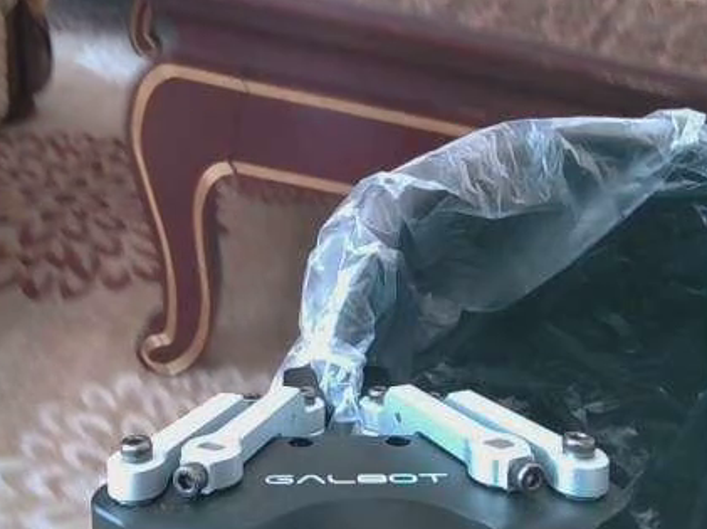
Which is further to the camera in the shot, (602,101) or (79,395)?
(79,395)

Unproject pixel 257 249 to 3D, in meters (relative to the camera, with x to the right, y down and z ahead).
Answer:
(-0.170, -0.027, 1.156)

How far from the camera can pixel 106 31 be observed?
6.575 feet

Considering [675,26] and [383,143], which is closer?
[383,143]

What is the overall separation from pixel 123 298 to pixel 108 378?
0.549 ft

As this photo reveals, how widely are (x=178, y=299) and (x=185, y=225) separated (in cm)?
10.7

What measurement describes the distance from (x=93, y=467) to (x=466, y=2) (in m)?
0.650

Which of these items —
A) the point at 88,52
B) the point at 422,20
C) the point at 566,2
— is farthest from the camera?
the point at 88,52

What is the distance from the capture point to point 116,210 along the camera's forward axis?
115.4cm

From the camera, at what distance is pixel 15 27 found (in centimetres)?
120.2

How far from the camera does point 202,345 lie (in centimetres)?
83.7

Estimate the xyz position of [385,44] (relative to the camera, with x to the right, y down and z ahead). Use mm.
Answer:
(29, -203, 603)

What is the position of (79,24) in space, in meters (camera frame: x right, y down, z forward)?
(-0.868, -0.761, 1.993)

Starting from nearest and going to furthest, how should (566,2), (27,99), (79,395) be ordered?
1. (79,395)
2. (566,2)
3. (27,99)

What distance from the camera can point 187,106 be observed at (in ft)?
2.160

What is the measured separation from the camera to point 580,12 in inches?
32.75

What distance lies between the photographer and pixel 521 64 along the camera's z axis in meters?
0.606

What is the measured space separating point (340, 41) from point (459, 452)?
1.689ft

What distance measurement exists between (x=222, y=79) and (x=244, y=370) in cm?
41.6

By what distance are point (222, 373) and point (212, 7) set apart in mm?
486

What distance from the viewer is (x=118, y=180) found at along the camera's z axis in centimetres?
124.2

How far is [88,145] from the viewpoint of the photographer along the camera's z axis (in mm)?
1337

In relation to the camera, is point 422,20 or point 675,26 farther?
point 675,26
